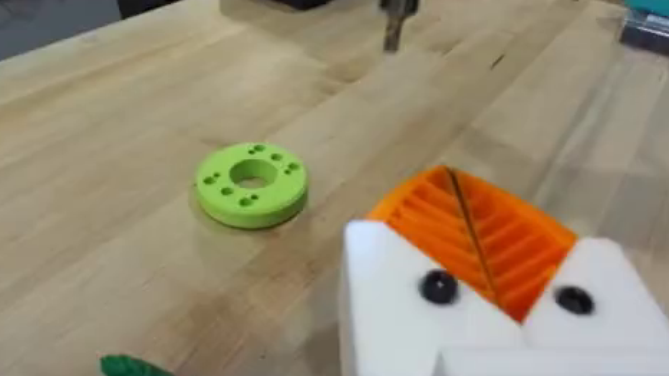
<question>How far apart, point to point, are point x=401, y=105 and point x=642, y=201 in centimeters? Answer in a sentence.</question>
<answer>I get 23.9 cm.</answer>
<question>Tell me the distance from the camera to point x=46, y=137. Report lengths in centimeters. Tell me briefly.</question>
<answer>46.5 cm or so.</answer>
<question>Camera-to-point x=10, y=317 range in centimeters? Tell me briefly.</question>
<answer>About 32.4 cm from the camera.</answer>
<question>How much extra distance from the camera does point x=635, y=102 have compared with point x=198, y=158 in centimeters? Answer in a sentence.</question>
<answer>My estimate is 14.1 cm.</answer>
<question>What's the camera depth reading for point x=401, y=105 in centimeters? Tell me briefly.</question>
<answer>About 55.5 cm.</answer>
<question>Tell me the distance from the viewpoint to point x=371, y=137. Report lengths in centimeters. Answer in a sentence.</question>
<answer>It's about 50.5 cm away.</answer>
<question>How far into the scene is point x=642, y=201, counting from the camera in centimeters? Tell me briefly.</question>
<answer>Somewhere near 46.3 cm.</answer>
